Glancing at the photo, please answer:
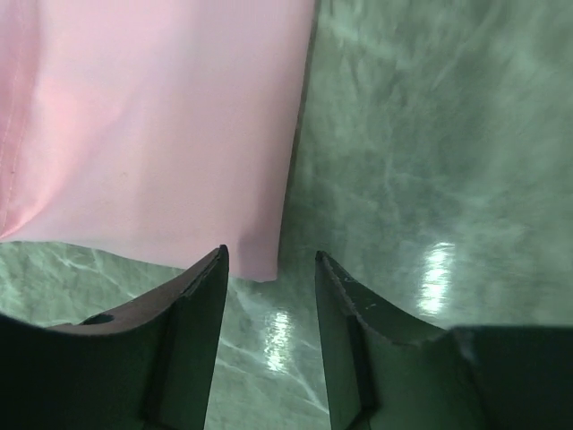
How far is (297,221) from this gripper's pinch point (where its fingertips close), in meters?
0.043

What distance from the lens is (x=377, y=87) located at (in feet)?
0.586

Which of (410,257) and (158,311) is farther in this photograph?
(410,257)

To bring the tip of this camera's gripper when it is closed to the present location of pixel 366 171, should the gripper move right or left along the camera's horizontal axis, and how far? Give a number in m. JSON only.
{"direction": "right", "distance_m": 0.048}

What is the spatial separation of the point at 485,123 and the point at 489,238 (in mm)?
57

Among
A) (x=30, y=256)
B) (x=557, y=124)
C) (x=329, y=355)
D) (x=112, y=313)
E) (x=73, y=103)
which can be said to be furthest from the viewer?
(x=30, y=256)

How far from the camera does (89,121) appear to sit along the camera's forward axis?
0.191m

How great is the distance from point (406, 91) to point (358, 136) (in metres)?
0.032

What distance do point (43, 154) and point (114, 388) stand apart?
7.48 inches

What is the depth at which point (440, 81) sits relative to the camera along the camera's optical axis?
0.570 feet

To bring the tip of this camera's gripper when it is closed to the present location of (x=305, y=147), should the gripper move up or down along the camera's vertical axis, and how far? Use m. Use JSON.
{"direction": "up", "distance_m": 0.055}

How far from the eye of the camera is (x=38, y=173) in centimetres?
19.9

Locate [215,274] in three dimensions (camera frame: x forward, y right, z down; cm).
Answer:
(12.0, -2.4, 2.0)

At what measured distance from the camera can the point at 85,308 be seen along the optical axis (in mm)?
210

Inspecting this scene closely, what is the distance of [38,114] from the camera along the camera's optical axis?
0.649 feet

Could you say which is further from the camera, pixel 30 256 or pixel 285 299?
pixel 30 256

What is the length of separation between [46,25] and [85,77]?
42 millimetres

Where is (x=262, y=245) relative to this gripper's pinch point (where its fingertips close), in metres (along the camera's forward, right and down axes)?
(0.033, -0.006, -0.003)

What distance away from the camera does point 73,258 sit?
210mm

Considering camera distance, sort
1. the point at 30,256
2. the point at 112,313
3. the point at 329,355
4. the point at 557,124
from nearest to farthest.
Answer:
the point at 112,313
the point at 329,355
the point at 557,124
the point at 30,256

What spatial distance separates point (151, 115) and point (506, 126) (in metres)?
0.180

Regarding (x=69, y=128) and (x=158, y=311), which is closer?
(x=158, y=311)

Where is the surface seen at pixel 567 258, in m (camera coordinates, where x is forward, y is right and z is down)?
(0.167, 0.136, 0.020)

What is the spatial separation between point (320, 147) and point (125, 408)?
0.488 ft

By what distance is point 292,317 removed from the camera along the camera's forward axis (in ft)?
0.623

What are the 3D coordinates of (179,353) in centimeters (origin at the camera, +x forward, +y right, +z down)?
(8.3, -2.5, 3.2)

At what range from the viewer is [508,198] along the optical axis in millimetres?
170
